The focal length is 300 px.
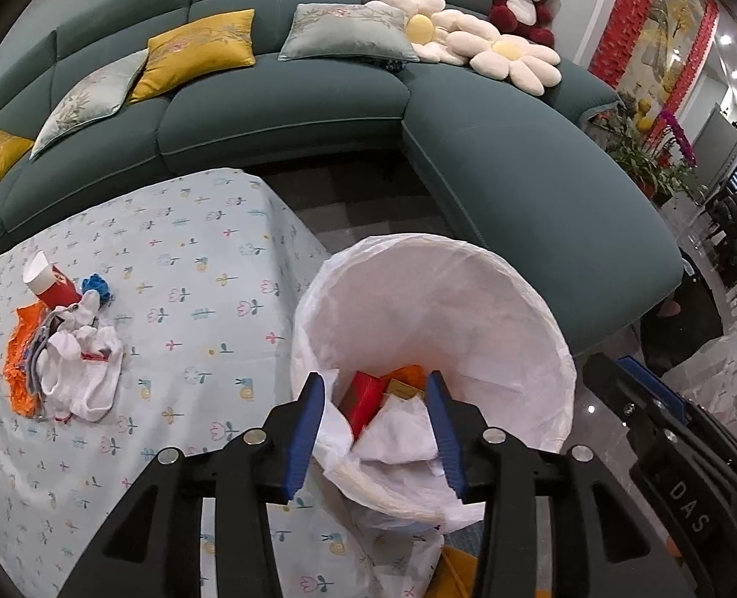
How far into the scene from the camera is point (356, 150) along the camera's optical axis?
85.7 cm

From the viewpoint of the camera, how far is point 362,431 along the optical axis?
0.356 metres

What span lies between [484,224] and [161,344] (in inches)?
21.18

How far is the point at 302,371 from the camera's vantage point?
19.6cm

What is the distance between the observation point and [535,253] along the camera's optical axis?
1.480 ft

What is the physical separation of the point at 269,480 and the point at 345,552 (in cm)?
16.6

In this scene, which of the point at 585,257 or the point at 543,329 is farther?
the point at 585,257

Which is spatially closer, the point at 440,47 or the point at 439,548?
the point at 439,548

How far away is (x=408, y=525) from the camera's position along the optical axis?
0.208 meters

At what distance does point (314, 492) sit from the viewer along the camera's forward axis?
0.181 m

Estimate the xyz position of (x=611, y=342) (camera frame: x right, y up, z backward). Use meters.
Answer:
(0.872, -0.156, -0.825)

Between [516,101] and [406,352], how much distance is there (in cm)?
88.3

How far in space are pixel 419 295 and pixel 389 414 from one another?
14.7 cm

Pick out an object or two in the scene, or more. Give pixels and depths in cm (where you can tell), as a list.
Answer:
- white bag (531, 295): 27.0 cm
- red-and-white paper cup (50, 285)
- red box (366, 399): 38.9 cm
- dark green corner sofa (521, 177): 50.7 cm
- pale blue flowered cloth (185, 275): 26.2 cm
- blue wad (96, 285)

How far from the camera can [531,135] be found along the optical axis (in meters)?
0.602

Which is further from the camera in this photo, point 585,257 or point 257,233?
point 585,257

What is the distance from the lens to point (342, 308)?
0.293 meters

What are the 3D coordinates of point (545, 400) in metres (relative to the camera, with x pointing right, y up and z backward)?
(0.168, -0.097, -0.243)
